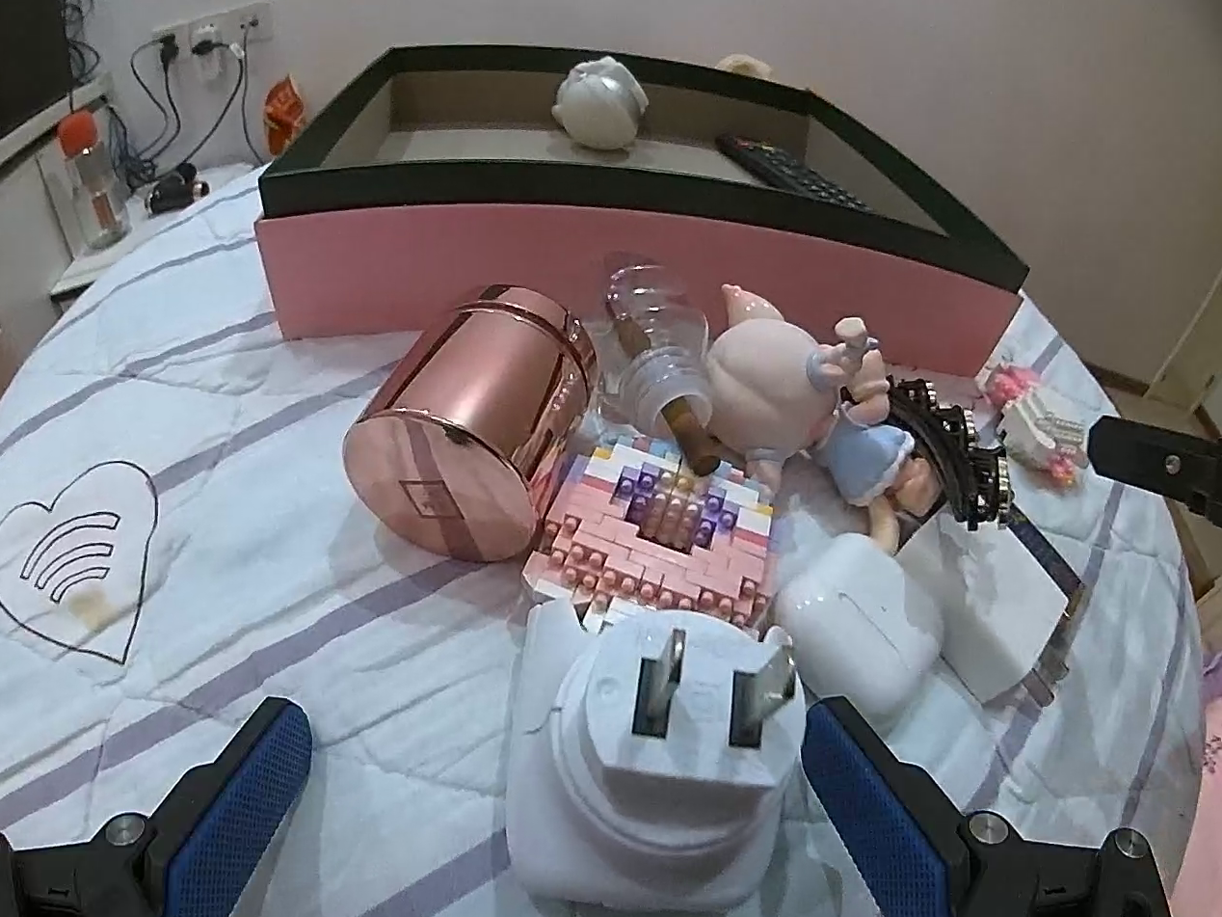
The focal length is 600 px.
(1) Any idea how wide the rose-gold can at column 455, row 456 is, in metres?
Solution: 0.041
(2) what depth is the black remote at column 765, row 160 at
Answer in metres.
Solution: 0.285
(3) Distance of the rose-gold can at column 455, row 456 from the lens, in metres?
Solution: 0.113
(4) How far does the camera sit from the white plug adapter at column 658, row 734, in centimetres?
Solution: 6.9
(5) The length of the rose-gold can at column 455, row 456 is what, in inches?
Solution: 2.6
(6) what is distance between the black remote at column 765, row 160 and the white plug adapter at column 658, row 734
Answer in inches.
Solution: 13.6
